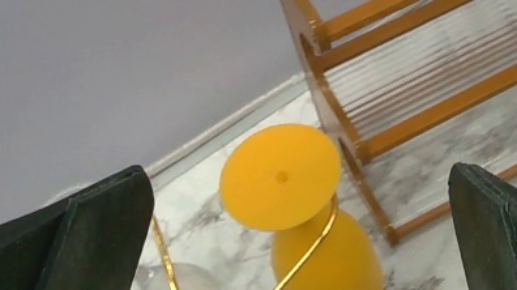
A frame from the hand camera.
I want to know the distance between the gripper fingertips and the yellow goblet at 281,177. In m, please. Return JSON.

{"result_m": 0.163}

